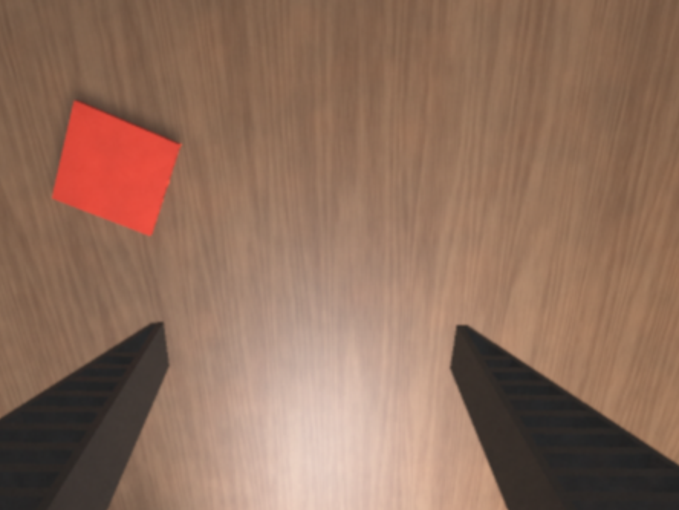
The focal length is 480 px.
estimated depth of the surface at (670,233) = 26.4 cm
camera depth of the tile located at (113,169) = 22.6 cm
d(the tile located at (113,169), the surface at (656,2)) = 25.4 cm
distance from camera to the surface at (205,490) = 31.1 cm
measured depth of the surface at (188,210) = 24.0 cm
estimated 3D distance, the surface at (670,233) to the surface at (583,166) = 6.5 cm
